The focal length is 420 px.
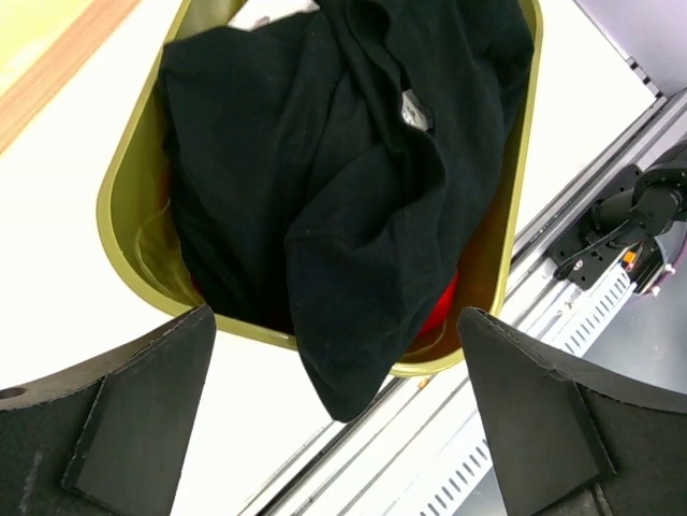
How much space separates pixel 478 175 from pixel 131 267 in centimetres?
23.7

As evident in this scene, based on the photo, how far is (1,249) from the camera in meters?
0.38

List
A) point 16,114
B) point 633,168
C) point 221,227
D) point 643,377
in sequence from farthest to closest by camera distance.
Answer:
1. point 633,168
2. point 643,377
3. point 16,114
4. point 221,227

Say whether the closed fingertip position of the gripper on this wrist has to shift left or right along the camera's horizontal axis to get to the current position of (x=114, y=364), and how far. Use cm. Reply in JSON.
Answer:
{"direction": "left", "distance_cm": 4.8}

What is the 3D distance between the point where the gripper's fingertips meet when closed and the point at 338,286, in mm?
86

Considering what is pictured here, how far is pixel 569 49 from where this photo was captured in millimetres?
600

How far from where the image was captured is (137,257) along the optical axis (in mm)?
279

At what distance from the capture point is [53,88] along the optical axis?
0.41 metres

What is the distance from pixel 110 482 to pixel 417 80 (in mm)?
258

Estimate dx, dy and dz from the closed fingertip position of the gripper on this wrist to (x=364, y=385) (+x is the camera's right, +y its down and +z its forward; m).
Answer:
(0.013, 0.051, 0.090)

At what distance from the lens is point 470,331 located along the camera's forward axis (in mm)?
139

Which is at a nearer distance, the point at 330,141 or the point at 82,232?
the point at 330,141

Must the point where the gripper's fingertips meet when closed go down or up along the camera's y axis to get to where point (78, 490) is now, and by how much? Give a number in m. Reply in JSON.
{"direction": "down", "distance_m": 0.020}

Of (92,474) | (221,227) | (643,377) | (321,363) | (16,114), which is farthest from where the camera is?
(643,377)

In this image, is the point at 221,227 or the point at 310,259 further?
the point at 221,227

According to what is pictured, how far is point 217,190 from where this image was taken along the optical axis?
0.851ft

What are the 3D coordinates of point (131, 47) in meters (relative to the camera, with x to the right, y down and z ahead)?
(-0.231, -0.231, 0.447)

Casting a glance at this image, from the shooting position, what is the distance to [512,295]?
494mm

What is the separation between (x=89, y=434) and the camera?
0.244 feet

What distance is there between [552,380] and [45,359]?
0.43 metres

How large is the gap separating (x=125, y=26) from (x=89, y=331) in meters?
0.33

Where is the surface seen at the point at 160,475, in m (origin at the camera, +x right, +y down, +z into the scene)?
(-0.046, 0.053, 0.104)

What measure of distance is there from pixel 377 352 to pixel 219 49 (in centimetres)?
20.3

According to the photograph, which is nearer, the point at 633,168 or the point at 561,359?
the point at 561,359

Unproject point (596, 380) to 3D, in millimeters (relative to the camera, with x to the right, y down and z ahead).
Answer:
(50, 23, 82)

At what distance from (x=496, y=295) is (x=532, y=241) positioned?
0.841ft

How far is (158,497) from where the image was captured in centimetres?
10.2
